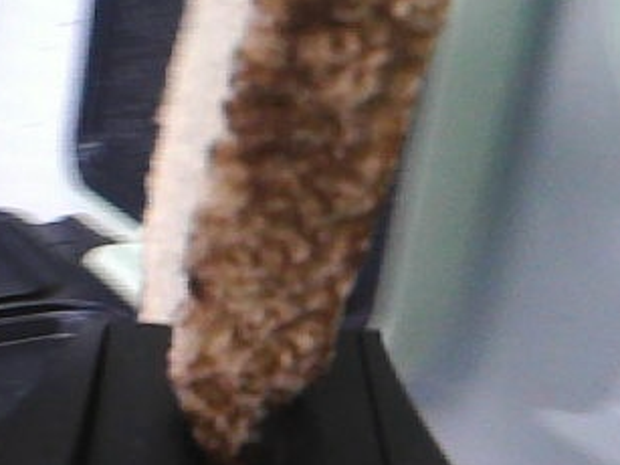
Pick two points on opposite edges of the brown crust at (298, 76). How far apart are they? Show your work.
Physical span: about 1.5 cm
Endpoints: (237, 57), (411, 111)
Apparent span = sqrt((411 - 237)^2 + (111 - 57)^2) = 182 px
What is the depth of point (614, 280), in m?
0.293
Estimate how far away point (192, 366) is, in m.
0.094
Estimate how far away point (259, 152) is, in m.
0.082
